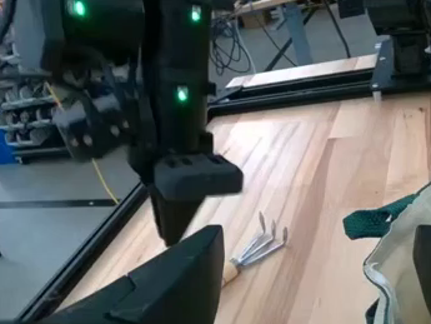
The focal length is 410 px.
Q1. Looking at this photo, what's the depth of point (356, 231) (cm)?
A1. Point (356, 231) sits about 20.8 centimeters away.

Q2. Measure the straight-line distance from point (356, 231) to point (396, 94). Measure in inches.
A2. The distance is about 17.5 inches.

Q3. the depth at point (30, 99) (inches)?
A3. Point (30, 99) sits about 112.9 inches away.

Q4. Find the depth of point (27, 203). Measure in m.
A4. 2.817 meters from the camera.

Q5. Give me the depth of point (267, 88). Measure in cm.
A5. Looks like 75.3 centimeters.

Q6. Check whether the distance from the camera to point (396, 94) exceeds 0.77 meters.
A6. No.

